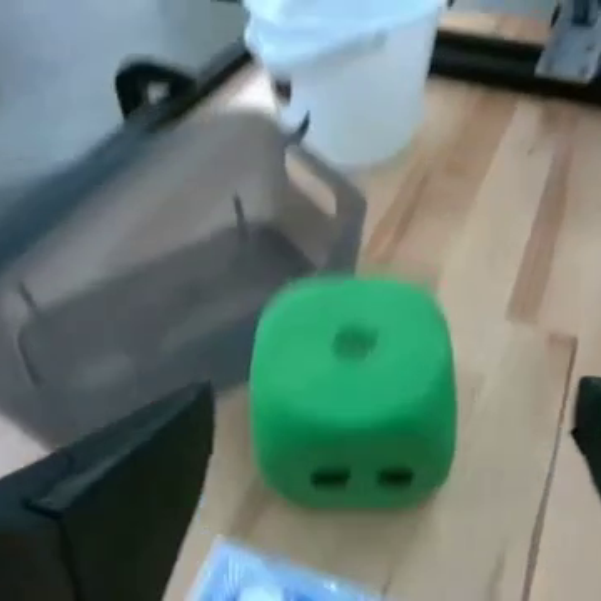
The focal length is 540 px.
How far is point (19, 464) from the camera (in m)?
0.263
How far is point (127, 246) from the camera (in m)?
0.341
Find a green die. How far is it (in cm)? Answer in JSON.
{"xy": [353, 374], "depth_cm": 20.1}
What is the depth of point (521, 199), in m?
0.397
